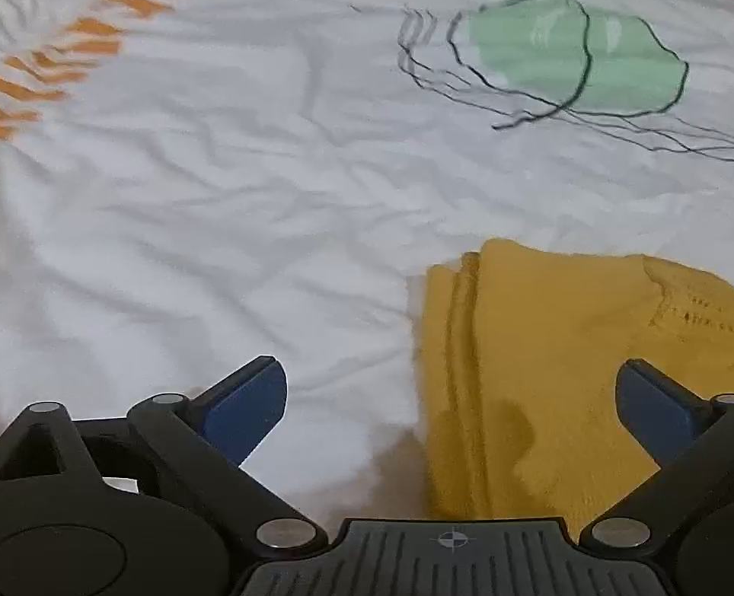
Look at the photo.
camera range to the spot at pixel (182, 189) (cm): 27
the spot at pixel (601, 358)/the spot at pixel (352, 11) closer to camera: spot at pixel (601, 358)
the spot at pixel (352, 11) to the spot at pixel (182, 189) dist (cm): 27
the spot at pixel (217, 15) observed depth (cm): 42
